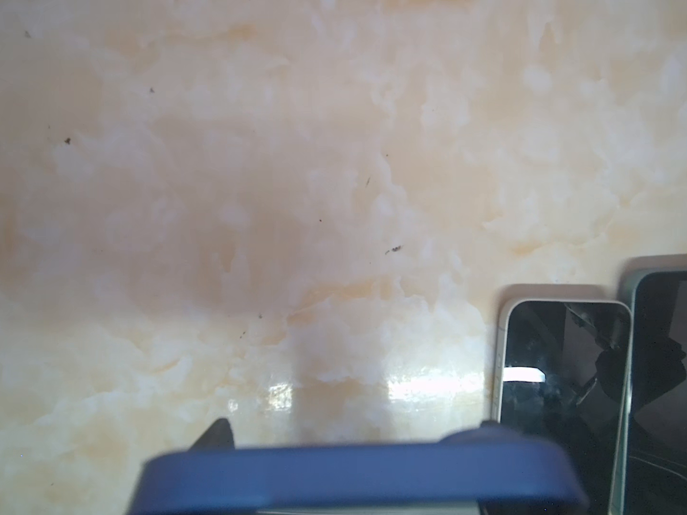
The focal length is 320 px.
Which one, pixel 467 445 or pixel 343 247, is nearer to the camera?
pixel 467 445

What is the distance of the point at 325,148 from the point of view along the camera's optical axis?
16.7 cm

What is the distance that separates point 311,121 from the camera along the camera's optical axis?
166 millimetres

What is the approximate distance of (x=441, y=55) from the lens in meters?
0.166

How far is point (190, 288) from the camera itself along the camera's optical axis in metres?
0.169

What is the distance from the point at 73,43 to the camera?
0.158 meters

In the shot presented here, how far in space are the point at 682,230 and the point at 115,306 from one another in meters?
0.314

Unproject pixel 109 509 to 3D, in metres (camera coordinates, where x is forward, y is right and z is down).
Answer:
(0.176, -0.125, 0.126)

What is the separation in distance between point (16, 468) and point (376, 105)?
0.844 feet

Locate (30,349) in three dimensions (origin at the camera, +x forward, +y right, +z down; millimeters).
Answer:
(168, -159, 44)

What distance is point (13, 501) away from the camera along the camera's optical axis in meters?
0.174

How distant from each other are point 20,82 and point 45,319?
4.27 inches

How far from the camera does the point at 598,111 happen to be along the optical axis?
17.1 cm

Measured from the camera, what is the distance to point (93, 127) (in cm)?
16.1

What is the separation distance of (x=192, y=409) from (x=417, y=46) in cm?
21.4

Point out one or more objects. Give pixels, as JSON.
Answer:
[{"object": "blue phone", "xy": [353, 475]}]

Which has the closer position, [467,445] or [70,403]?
[467,445]

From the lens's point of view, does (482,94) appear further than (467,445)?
Yes
